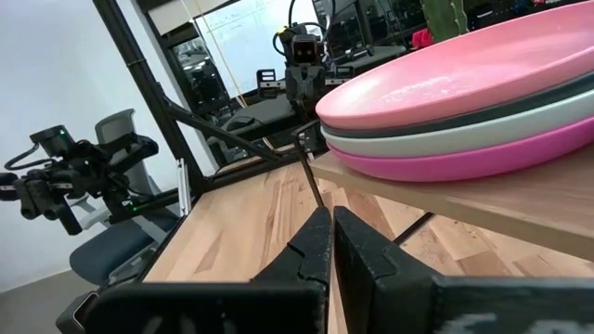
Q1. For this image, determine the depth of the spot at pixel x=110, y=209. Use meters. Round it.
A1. I'd estimate 0.83 meters.

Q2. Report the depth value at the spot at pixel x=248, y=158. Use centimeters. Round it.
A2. 94 centimeters from the camera.

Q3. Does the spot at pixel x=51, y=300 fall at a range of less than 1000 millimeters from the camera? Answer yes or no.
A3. No.

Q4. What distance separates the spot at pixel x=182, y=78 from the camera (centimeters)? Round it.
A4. Approximately 391 centimeters.

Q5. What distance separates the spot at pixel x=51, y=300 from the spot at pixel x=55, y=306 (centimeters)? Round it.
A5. I get 17 centimeters.

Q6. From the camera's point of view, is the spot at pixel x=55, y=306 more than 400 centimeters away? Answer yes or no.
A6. No.

